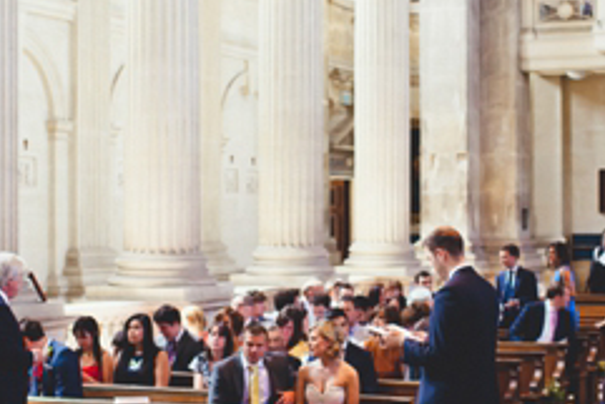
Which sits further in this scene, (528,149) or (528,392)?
(528,149)

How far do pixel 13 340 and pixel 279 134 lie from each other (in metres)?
10.1

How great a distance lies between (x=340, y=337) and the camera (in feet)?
34.2

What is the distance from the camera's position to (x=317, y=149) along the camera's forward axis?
18.4 m

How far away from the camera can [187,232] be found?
15.5 meters

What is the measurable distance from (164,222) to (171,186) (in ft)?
1.26

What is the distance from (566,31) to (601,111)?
9.86 feet

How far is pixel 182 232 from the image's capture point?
15435 millimetres

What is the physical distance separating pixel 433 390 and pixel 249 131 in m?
19.3

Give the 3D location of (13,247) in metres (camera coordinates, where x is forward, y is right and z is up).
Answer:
(12.17, -2.39, -0.37)

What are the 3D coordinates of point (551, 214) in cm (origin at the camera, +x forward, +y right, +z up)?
(2725, 468, -24)

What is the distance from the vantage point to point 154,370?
39.3 feet

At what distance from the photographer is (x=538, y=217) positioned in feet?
89.7

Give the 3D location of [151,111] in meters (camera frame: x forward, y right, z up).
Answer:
(15.18, -1.57, 0.95)

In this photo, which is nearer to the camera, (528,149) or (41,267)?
(41,267)

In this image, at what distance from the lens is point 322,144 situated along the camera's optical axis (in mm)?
18723

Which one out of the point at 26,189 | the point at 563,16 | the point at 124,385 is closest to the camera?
the point at 124,385

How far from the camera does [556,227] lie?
1075 inches

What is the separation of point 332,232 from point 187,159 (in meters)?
14.9

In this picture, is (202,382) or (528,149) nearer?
(202,382)

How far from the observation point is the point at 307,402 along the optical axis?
32.3ft

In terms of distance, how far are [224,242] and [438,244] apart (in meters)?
17.8

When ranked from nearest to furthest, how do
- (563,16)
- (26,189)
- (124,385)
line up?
(124,385) < (26,189) < (563,16)
